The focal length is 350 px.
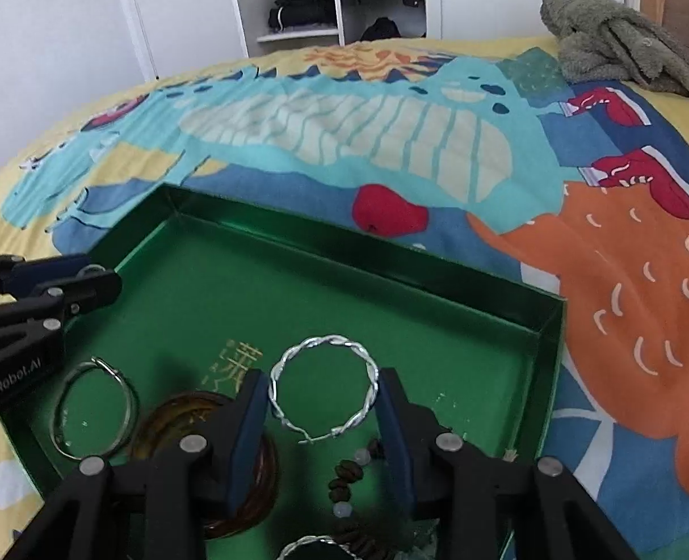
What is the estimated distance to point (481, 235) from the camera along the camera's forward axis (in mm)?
214

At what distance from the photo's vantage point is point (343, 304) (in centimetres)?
20.0

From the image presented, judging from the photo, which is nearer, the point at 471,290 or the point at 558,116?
the point at 471,290

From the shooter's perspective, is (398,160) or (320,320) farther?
(398,160)

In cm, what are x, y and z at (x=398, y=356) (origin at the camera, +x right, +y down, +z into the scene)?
(2.8, 4.0, 17.7)

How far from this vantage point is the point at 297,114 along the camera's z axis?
0.372m

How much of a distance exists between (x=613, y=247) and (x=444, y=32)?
1136mm

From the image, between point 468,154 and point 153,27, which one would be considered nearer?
point 468,154

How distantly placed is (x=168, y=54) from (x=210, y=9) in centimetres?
46.6

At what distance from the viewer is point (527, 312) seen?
0.170 meters

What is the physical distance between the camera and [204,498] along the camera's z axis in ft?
0.195

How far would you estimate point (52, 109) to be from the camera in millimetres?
1239

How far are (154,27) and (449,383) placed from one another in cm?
251.3

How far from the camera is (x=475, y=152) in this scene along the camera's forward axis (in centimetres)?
29.7

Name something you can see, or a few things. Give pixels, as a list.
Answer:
- twisted silver hoop (324, 388)
- amber bangle (208, 414)

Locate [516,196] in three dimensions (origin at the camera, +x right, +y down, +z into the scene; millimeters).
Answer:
(133, -64, 240)

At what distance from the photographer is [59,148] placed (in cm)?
51.5

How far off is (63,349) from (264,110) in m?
0.399
